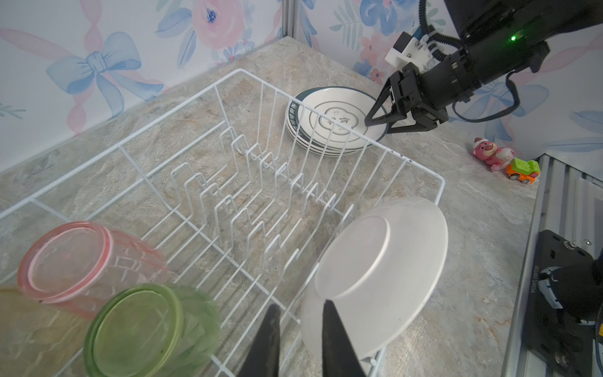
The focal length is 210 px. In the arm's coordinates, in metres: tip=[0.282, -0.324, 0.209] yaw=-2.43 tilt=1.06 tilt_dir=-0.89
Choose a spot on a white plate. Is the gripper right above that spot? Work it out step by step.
White plate: at (382, 262)
Going straight down, the gripper lands at: (286, 335)
Error right in the picture ≈ 0.074 m
Error up in the picture ≈ 0.042 m
Picture right, in the arm's axes = (cos(yaw), sin(yaw)) = (cos(-2.43), sin(-2.43)) = (-0.757, -0.653)
Picture up, in the arm's axes = (-sin(yaw), cos(yaw)) = (0.653, -0.757)
Move = error right × picture right + error up × picture up = 0.074 × (-0.757, -0.653) + 0.042 × (0.653, -0.757) = (-0.029, -0.080) m
Goal = tip + move = (0.282, -0.324) + (-0.029, -0.080) = (0.253, -0.404) m
Length of the move = √((-0.029)² + (-0.080)²) = 0.085 m
Lined up (within 0.02 m)? 0.085 ≥ 0.02, so no
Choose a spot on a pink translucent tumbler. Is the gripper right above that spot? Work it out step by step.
Pink translucent tumbler: at (86, 261)
Going straight down, the gripper lands at: (286, 335)
Error right in the picture ≈ -0.171 m
Error up in the picture ≈ 0.047 m
Picture right, in the arm's axes = (cos(yaw), sin(yaw)) = (cos(-2.43), sin(-2.43)) = (-0.757, -0.653)
Picture up, in the arm's axes = (-sin(yaw), cos(yaw)) = (0.653, -0.757)
Move = error right × picture right + error up × picture up = -0.171 × (-0.757, -0.653) + 0.047 × (0.653, -0.757) = (0.160, 0.076) m
Goal = tip + move = (0.282, -0.324) + (0.160, 0.076) = (0.442, -0.248) m
Length of the move = √(0.160² + 0.076²) = 0.177 m
Lined up (within 0.02 m)? 0.177 ≥ 0.02, so no
